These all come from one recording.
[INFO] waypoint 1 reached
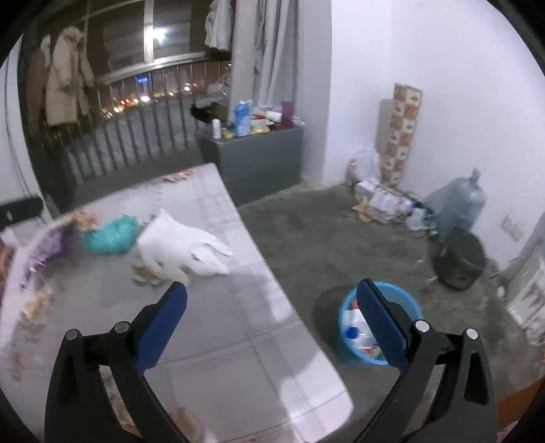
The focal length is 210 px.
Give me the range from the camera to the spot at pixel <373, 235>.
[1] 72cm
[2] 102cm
[2] 102cm
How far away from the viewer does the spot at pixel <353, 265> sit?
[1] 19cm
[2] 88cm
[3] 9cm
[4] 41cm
[2] 88cm
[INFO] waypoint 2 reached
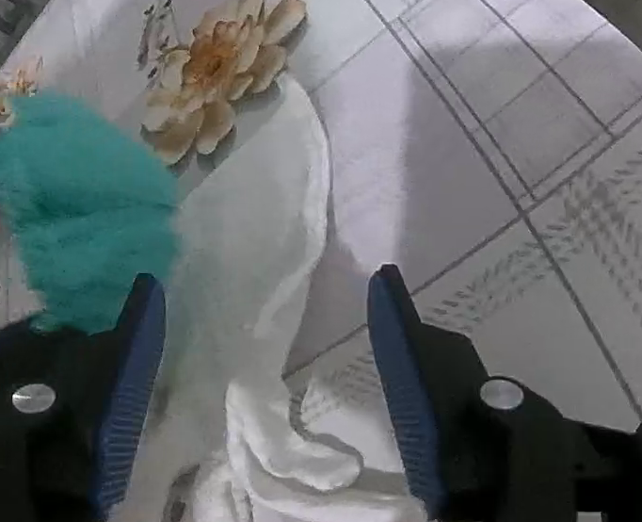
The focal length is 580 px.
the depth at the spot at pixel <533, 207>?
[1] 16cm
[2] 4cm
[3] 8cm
[1] 16cm
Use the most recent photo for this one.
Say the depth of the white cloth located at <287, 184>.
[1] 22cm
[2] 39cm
[1] 22cm
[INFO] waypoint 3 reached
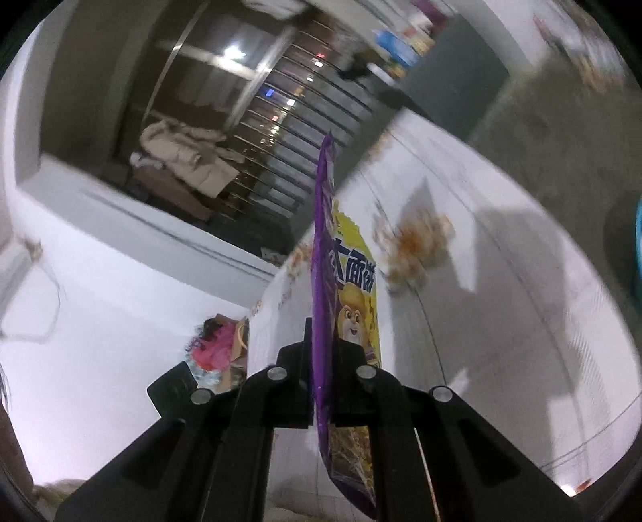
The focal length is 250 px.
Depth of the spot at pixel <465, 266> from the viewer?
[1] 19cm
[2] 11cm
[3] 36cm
[1] 19cm
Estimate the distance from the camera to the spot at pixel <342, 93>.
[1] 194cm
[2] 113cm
[1] 194cm
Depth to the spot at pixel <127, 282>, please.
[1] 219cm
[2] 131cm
[2] 131cm
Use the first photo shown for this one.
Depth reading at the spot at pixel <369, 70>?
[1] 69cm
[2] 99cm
[2] 99cm
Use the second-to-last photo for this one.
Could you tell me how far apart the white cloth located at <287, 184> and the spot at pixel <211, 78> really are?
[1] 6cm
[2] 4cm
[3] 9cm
[3] 9cm
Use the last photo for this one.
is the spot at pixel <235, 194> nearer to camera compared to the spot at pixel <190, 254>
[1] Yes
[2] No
[2] No
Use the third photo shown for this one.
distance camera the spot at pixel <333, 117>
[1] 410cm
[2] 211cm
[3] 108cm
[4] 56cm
[2] 211cm
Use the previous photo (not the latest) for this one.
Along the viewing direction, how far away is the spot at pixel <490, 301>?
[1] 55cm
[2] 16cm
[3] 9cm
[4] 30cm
[2] 16cm
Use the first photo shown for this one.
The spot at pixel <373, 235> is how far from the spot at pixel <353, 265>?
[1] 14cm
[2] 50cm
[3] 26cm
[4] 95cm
[3] 26cm
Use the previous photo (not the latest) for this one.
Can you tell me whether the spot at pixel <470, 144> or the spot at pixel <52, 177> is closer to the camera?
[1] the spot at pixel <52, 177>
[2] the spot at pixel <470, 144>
[1] the spot at pixel <52, 177>
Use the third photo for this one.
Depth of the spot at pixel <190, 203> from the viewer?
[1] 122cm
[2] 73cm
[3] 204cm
[3] 204cm
